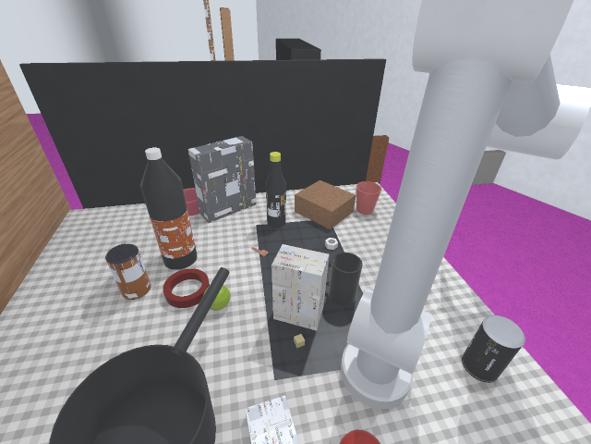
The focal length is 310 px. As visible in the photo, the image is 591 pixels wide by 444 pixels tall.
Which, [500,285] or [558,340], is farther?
[500,285]

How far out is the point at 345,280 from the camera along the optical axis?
0.683 meters

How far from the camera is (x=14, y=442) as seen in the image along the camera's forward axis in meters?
0.498

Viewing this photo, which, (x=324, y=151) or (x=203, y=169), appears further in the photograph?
(x=324, y=151)

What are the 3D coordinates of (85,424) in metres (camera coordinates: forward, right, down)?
(0.477, -0.320, 0.308)

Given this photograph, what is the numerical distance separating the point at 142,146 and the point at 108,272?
0.482m

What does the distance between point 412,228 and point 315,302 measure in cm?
30.6

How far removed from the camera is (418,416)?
1.775ft

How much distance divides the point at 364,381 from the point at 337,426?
0.085 m

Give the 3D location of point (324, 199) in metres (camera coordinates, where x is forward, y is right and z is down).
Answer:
(0.987, 0.092, -0.071)

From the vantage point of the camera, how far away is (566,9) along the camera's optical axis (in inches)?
9.09

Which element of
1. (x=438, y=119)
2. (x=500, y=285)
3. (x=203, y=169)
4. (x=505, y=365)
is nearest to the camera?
(x=438, y=119)

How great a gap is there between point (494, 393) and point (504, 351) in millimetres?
109

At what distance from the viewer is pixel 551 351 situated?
155.4cm

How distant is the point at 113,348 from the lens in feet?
2.078

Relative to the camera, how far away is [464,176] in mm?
335

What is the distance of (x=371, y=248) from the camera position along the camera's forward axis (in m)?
0.903
